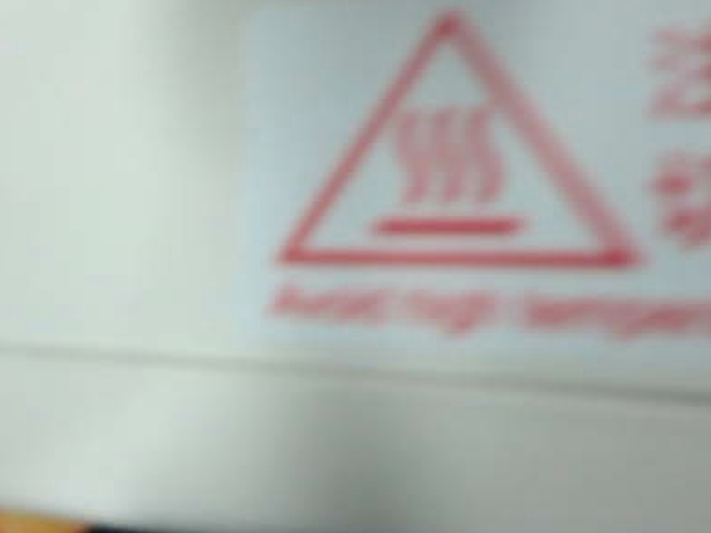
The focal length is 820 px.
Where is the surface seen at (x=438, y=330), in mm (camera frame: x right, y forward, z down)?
(6, 63, 5)

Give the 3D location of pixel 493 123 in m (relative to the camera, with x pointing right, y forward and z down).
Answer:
(0.010, 0.062, -0.011)

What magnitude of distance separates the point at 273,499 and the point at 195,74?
3.6 centimetres

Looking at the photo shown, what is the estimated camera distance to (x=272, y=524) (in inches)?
2.62

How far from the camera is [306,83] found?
0.219 feet

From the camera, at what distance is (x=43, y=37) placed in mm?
75

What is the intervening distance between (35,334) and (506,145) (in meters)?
0.045

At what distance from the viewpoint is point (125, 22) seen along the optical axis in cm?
7.2

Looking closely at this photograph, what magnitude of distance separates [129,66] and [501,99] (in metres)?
0.033

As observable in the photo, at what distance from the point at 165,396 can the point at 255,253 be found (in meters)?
0.015

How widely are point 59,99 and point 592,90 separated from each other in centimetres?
4.6

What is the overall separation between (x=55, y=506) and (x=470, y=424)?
38 millimetres

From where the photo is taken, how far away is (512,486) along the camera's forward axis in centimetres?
6.1

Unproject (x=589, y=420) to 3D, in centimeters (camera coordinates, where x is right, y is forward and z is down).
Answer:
(1.7, 5.9, 1.1)

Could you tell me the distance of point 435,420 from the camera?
0.206 ft

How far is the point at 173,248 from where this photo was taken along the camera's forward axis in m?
0.071

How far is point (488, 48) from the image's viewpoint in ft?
0.205

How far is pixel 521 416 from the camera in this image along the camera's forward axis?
61 millimetres
